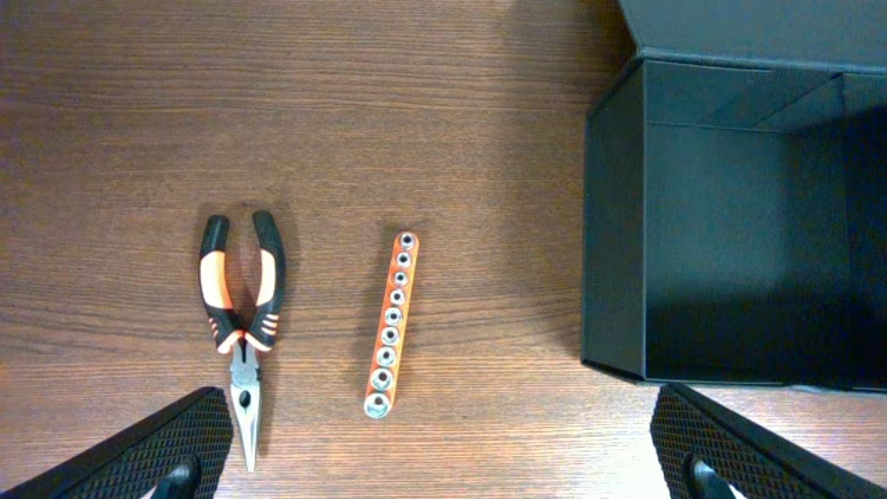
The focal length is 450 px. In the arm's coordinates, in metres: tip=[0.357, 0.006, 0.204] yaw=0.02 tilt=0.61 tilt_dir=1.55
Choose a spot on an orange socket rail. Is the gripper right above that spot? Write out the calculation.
Orange socket rail: pixel (402, 269)
Where the gripper would land: (433, 346)
Gap right in the image ~ -0.021 m
Gap up in the image ~ 0.050 m
Image right, in the arm's axes = (cos(yaw), sin(yaw)) = (cos(0.02), sin(0.02)) = (1.000, 0.020)
Image up, in the arm's axes = (-sin(yaw), cos(yaw)) = (-0.020, 1.000)
Move = gap right * image right + gap up * image up = -0.021 * (1.000, 0.020) + 0.050 * (-0.020, 1.000) = (-0.022, 0.050) m
Goal = tip + move = (0.357, 0.006) + (-0.022, 0.050) = (0.335, 0.056) m
Length of the move = sqrt((-0.022)**2 + 0.050**2) = 0.055 m
Lined up (within 0.02 m)? 0.055 >= 0.02, so no
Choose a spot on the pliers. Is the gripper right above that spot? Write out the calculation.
Pliers: pixel (239, 341)
Where the gripper would land: (433, 346)
Gap right in the image ~ -0.125 m
Gap up in the image ~ 0.002 m
Image right, in the arm's axes = (cos(yaw), sin(yaw)) = (cos(0.02), sin(0.02)) = (1.000, 0.020)
Image up, in the arm's axes = (-sin(yaw), cos(yaw)) = (-0.020, 1.000)
Move = gap right * image right + gap up * image up = -0.125 * (1.000, 0.020) + 0.002 * (-0.020, 1.000) = (-0.125, -0.001) m
Goal = tip + move = (0.357, 0.006) + (-0.125, -0.001) = (0.232, 0.005) m
Length of the move = sqrt((-0.125)**2 + (-0.001)**2) = 0.125 m
Lined up (within 0.02 m)? 0.125 >= 0.02, so no
